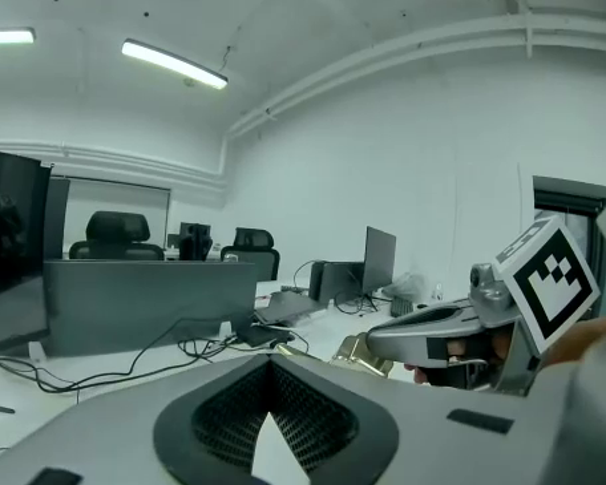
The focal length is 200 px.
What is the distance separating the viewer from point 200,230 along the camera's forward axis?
8.384ft

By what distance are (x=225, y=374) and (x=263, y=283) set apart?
4.743 feet

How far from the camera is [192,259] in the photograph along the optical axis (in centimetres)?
250.7

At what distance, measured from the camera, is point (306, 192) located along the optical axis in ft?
8.017

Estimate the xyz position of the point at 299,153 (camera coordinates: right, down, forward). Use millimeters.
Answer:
(-20, -1171, 2544)

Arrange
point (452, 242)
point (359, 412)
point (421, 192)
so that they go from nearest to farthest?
point (359, 412)
point (452, 242)
point (421, 192)

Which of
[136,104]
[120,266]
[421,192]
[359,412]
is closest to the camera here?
[359,412]

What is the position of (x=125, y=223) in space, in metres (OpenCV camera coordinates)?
(-0.984, -0.120, 0.857)

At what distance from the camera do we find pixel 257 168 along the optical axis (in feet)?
10.118

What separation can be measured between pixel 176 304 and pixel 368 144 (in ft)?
7.156

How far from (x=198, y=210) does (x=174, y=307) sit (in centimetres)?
339.6

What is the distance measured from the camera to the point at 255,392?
0.277 ft

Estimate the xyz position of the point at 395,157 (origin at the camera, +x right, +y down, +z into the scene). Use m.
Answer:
(0.887, -0.799, 1.806)

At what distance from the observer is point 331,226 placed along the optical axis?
2195 millimetres

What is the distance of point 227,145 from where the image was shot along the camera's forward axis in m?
3.257

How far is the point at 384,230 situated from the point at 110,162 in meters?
3.599

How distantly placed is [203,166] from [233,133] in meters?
0.775

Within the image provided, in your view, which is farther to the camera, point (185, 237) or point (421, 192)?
point (185, 237)

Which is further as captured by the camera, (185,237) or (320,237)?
(185,237)

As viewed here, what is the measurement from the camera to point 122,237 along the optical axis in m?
0.847

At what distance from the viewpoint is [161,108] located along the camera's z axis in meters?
2.327

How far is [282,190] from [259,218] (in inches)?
22.35

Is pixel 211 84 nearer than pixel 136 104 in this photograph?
Yes
